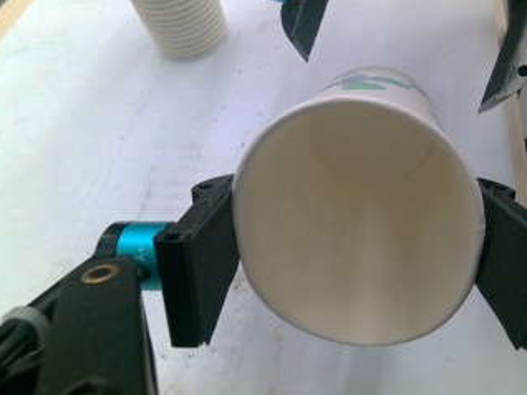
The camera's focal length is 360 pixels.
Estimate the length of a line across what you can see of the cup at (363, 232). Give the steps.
Physical span ~ 6.4 cm
Endpoints: (291, 110), (424, 335)
Span in the image = sqrt((424 - 291)**2 + (335 - 110)**2) = 261 px
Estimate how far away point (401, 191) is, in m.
0.151
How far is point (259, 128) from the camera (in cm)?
29.0
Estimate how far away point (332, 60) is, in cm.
31.9
